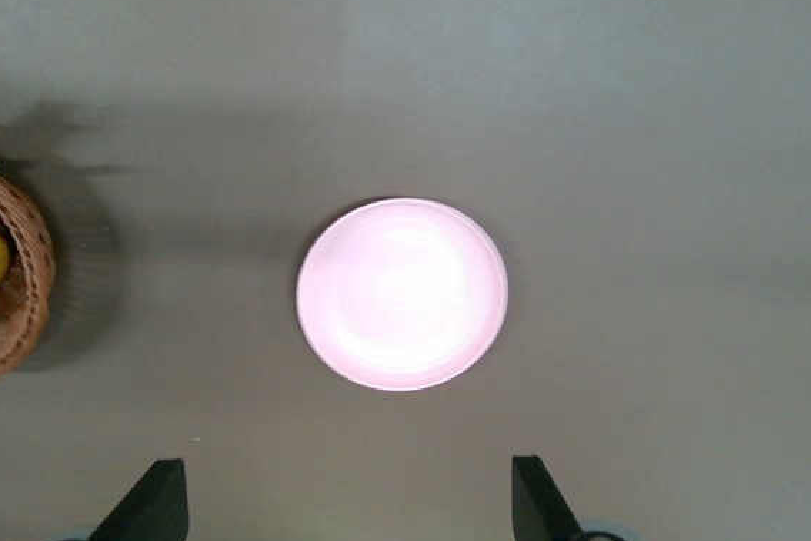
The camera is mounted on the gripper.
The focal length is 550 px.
Input: Edge to edge, how wide is the pink plate in inches? Return JSON.
Output: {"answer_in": 7.9}
Input: What's the distance from my viewpoint to the pink plate in inches? Return JSON.
Output: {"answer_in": 21.2}
